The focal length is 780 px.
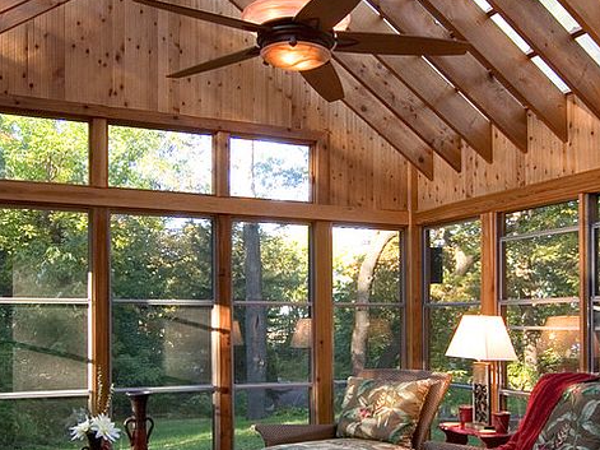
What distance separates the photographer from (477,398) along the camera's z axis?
5.51 meters

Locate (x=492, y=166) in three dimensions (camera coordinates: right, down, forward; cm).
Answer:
(148, -44, 610)

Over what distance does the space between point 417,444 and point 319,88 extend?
258 centimetres

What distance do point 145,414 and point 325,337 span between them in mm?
1733

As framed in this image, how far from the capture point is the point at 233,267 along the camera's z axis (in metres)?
6.22

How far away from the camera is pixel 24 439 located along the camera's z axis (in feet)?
17.7

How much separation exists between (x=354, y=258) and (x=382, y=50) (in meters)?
3.36

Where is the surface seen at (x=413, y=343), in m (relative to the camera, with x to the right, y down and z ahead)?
(0.99, 1.04, 6.78)

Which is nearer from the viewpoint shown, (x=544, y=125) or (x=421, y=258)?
(x=544, y=125)

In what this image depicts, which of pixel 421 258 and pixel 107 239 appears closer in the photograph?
pixel 107 239

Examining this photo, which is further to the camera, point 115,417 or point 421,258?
point 421,258

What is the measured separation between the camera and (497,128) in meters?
5.87

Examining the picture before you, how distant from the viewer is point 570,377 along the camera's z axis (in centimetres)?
483

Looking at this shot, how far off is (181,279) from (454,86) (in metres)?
2.48

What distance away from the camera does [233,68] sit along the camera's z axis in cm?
636

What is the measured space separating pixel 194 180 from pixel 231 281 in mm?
836

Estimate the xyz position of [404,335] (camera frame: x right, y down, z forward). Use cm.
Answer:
(91, 98, 683)

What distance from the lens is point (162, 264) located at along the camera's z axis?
5954 mm

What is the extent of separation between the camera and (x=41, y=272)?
220 inches

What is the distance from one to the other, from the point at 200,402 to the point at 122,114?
2266 millimetres

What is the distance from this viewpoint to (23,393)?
542 cm
